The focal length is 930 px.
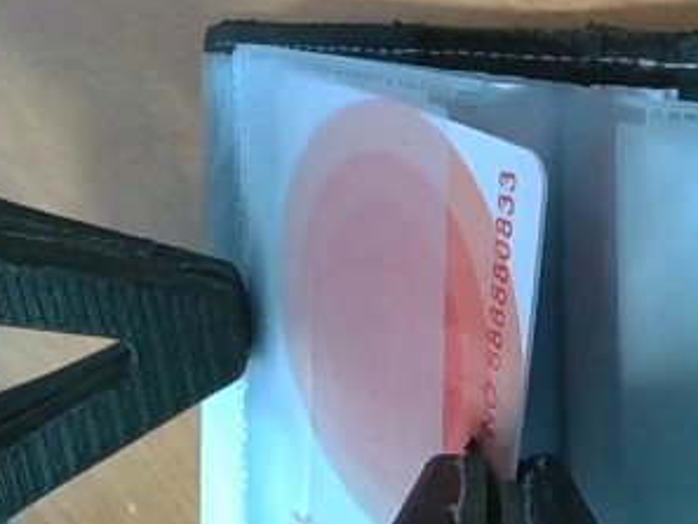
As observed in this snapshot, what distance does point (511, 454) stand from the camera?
0.303ft

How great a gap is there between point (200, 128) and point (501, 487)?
0.338 feet

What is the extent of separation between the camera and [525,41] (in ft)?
0.332

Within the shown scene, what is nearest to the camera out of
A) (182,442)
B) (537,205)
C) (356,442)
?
(537,205)

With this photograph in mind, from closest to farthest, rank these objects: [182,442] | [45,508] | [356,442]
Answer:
[356,442] → [182,442] → [45,508]

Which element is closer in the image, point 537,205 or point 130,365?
point 537,205

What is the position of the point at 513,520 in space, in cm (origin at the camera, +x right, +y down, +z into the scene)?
(1.4, 2.2, 8.1)

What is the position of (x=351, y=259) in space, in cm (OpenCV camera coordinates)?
(0.0, 0.0, 11.7)

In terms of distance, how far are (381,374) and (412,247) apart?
1.8 centimetres

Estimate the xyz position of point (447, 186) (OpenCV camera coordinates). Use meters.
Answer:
(0.011, -0.008, 0.099)

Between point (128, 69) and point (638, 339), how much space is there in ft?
0.455

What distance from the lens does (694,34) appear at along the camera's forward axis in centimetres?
8.3

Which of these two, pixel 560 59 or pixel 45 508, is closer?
pixel 560 59

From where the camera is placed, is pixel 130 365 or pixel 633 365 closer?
pixel 633 365

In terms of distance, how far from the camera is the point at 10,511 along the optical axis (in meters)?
0.136

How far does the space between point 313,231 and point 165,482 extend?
0.361ft

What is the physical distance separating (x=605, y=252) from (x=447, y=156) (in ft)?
0.066

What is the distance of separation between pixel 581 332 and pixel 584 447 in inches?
0.50

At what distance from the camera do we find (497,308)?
0.094 meters

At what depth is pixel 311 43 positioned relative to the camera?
0.135 m

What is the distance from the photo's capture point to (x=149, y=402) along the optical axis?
5.26 inches

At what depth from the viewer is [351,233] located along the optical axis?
11.6cm

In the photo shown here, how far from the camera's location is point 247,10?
0.500 ft
